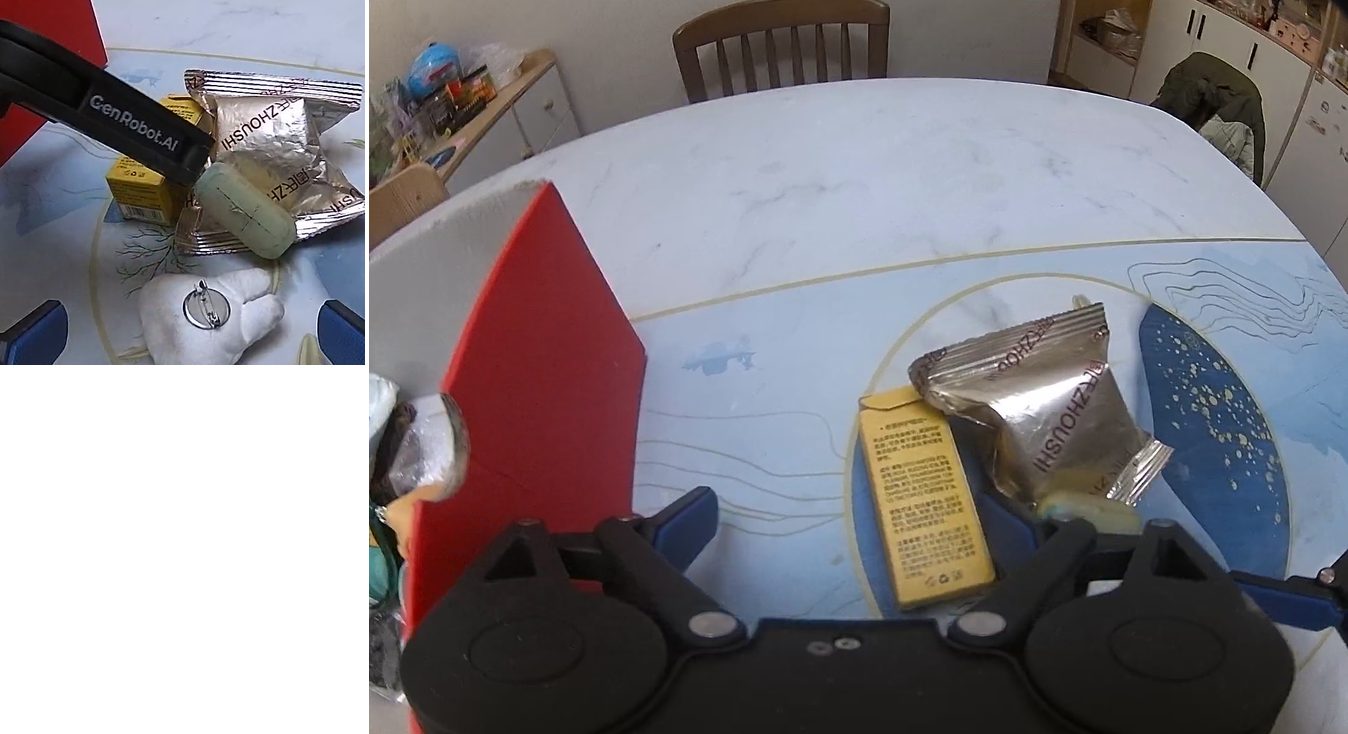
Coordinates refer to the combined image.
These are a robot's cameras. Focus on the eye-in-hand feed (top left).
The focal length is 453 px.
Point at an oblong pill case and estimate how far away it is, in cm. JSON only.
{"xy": [246, 212], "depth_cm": 19.5}
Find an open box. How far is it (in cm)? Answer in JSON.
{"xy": [52, 3], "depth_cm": 28.0}
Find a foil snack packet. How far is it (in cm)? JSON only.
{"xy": [275, 134], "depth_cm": 20.4}
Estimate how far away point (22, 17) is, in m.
0.263
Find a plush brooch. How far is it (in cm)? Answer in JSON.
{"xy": [203, 333], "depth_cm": 15.9}
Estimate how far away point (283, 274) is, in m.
0.200
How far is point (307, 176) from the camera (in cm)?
20.1
